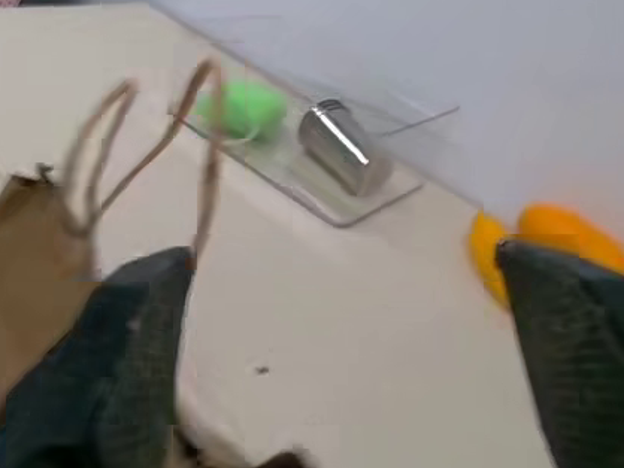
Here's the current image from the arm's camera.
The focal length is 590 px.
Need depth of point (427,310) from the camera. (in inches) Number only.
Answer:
18.8
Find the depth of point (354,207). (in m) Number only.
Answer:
0.567
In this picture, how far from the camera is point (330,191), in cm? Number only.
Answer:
57.6
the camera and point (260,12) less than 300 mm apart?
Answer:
no
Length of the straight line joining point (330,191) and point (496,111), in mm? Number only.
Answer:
188
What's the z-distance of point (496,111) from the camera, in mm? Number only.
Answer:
598
